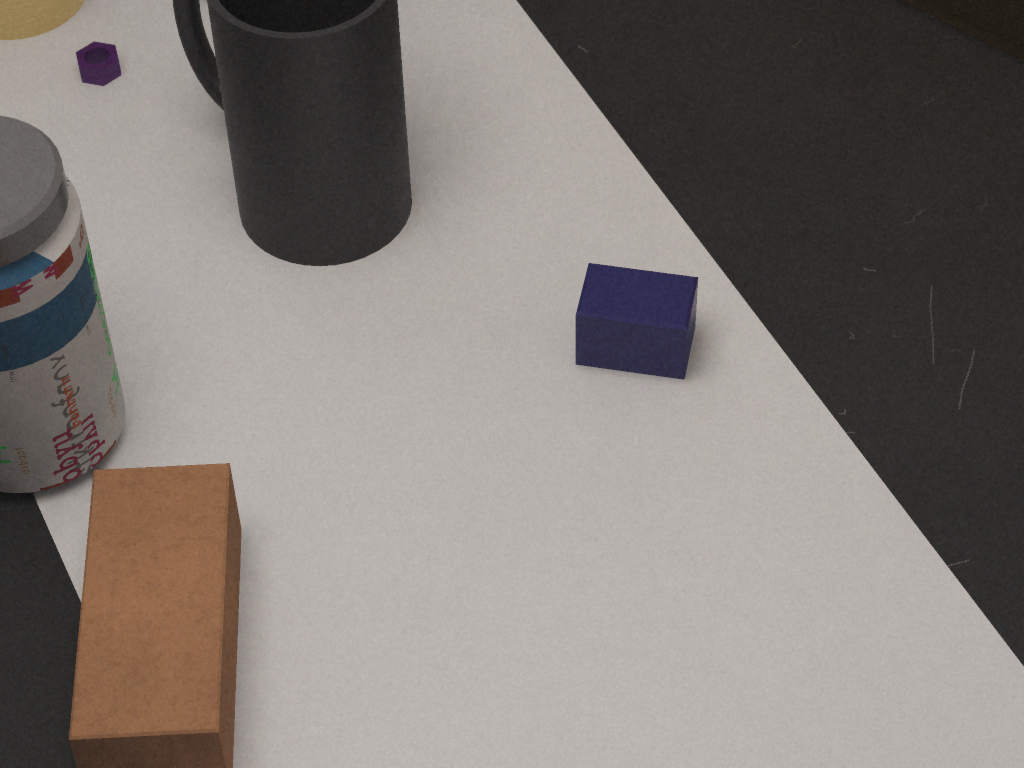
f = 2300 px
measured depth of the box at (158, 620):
28 inches
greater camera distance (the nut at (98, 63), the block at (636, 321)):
the nut
